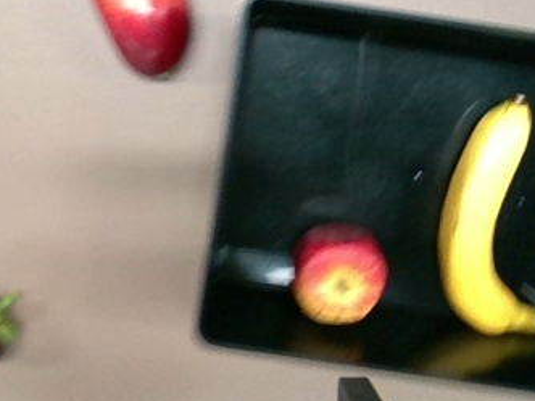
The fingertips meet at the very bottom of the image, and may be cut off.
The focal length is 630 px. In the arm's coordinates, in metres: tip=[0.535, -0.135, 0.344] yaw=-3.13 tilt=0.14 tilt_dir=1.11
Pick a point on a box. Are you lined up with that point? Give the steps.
Box: pixel (385, 137)
Spot straight below the gripper: (212, 142)
Error right in the picture ≈ 0.138 m
Error up in the picture ≈ 0.002 m
Picture right, in the arm's axes = (cos(yaw), sin(yaw)) = (cos(-3.13), sin(-3.13)) = (-1.000, -0.012)
Picture up, in the arm's axes = (-sin(yaw), cos(yaw)) = (0.012, -1.000)
Move = error right * picture right + error up * picture up = 0.138 * (-1.000, -0.012) + 0.002 * (0.012, -1.000) = (-0.138, -0.004) m
New position = tip + move = (0.535, -0.135) + (-0.138, -0.004) = (0.397, -0.139) m
Length of the move = sqrt((-0.138)^2 + (-0.004)^2) = 0.138 m
Lined up (within 0.02 m)? 0.138 >= 0.02, so no
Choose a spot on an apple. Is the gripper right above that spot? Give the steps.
Apple: pixel (342, 274)
Spot straight below the gripper: (212, 142)
Error right in the picture ≈ 0.096 m
Error up in the picture ≈ -0.086 m
Picture right, in the arm's axes = (cos(yaw), sin(yaw)) = (cos(-3.13), sin(-3.13)) = (-1.000, -0.012)
Picture up, in the arm's axes = (-sin(yaw), cos(yaw)) = (0.012, -1.000)
Move = error right * picture right + error up * picture up = 0.096 * (-1.000, -0.012) + (-0.086) * (0.012, -1.000) = (-0.097, 0.085) m
New position = tip + move = (0.535, -0.135) + (-0.097, 0.085) = (0.438, -0.050) m
Length of the move = sqrt((-0.097)^2 + 0.085^2) = 0.129 m
Lined up (within 0.02 m)? 0.129 >= 0.02, so no
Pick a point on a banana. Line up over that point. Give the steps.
Banana: pixel (482, 216)
Spot straight below the gripper: (212, 142)
Error right in the picture ≈ 0.205 m
Error up in the picture ≈ -0.052 m
Picture right, in the arm's axes = (cos(yaw), sin(yaw)) = (cos(-3.13), sin(-3.13)) = (-1.000, -0.012)
Picture up, in the arm's axes = (-sin(yaw), cos(yaw)) = (0.012, -1.000)
Move = error right * picture right + error up * picture up = 0.205 * (-1.000, -0.012) + (-0.052) * (0.012, -1.000) = (-0.206, 0.050) m
New position = tip + move = (0.535, -0.135) + (-0.206, 0.050) = (0.329, -0.085) m
Length of the move = sqrt((-0.206)^2 + 0.050^2) = 0.212 m
Already lined up (within 0.02 m)? 0.212 >= 0.02, so no
